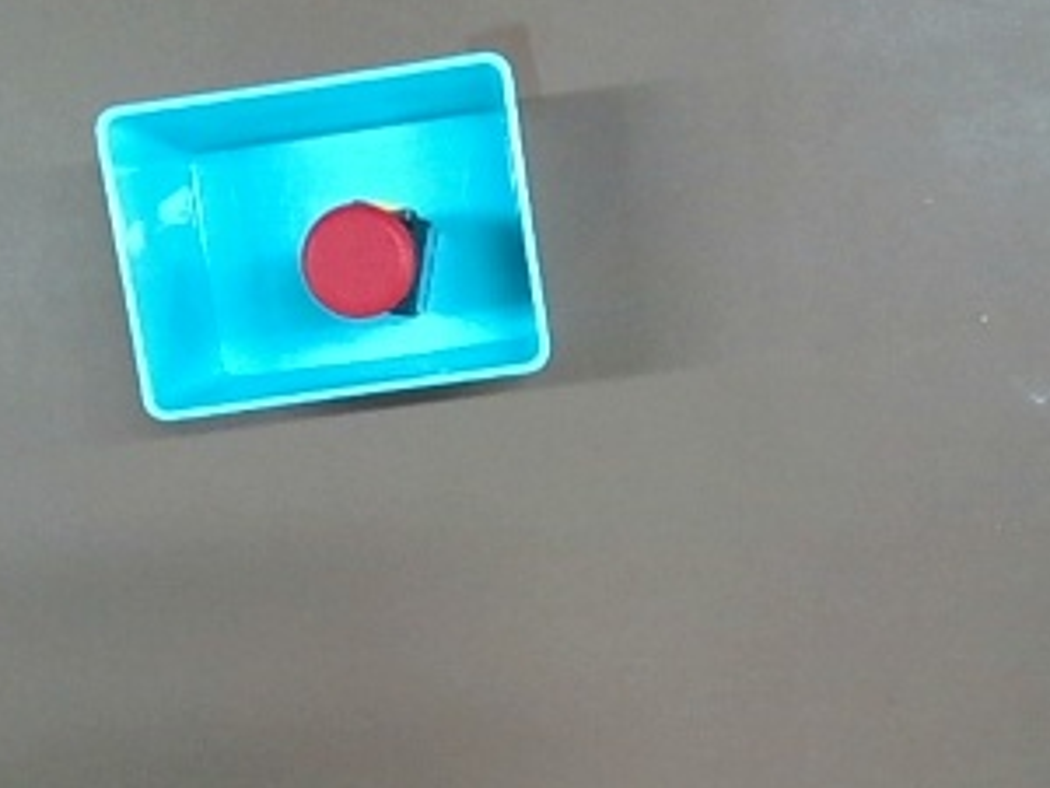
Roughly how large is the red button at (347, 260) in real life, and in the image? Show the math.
Physical span ≈ 3.9 cm
Edge pixels: (302, 260), (418, 260)
Span in pixels = 418 - 302 = 116 px
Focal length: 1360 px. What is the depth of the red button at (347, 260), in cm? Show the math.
Distance from the camera = focal length × physical span / span in pixels = 1360 × 3.9 / 116 = 45.7 cm
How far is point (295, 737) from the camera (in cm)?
56.2
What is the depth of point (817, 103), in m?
0.522
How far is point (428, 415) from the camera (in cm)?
54.3
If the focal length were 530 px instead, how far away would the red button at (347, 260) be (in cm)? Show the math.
Distance from the camera = focal length × physical span / span in pixels = 530 × 3.9 / 116 = 17.8 cm
